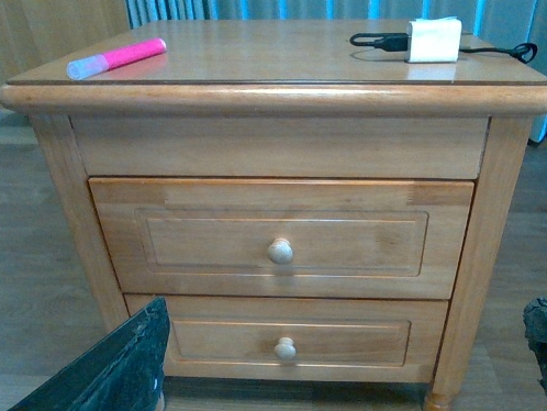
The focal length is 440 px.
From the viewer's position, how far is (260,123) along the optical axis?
38.9 cm

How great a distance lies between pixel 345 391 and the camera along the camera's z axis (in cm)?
66.5

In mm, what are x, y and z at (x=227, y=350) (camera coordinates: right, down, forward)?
(-57, 182, 552)

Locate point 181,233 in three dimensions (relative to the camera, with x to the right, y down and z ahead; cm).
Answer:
(-9.4, 2.9, 46.1)

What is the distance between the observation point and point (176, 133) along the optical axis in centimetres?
40.4

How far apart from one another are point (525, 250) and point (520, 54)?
0.635 meters

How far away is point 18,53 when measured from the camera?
5.280 ft

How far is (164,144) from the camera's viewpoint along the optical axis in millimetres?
412

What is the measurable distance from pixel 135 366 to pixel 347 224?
361mm

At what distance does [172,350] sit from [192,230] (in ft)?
0.644

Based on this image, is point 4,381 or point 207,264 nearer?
point 207,264

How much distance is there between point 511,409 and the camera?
61.0cm

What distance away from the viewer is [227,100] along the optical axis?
37.0 centimetres

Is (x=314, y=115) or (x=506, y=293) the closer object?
(x=314, y=115)

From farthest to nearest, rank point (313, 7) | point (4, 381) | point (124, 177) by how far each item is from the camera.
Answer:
point (313, 7)
point (4, 381)
point (124, 177)

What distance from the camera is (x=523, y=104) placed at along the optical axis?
1.126 ft

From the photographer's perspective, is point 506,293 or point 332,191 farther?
point 506,293

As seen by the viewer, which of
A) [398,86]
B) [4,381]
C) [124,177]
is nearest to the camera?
[398,86]

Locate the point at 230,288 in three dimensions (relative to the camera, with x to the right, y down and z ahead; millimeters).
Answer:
(-48, 93, 494)

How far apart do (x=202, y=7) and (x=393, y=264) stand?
121.6cm

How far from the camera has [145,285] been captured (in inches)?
19.89

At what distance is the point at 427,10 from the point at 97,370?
1500mm

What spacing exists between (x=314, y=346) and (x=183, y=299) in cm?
16.8
